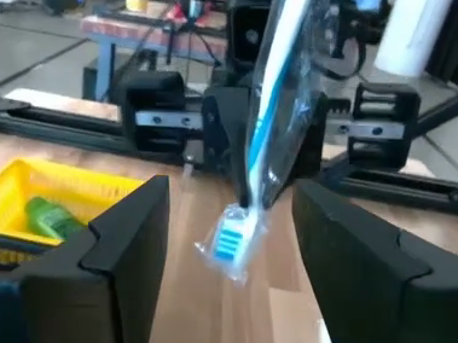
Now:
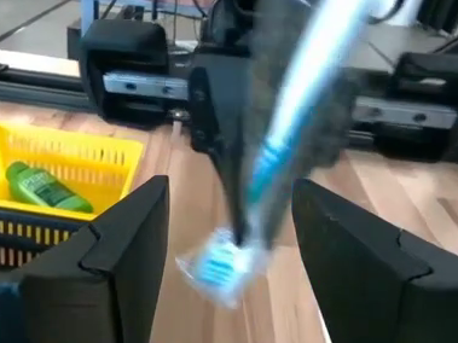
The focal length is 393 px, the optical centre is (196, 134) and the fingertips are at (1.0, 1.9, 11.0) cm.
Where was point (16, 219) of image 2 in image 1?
[33, 251]
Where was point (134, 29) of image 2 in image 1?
[159, 74]
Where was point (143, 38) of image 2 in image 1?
[166, 81]
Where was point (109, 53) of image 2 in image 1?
[142, 92]
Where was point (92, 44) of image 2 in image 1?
[129, 83]
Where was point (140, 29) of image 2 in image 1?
[163, 74]
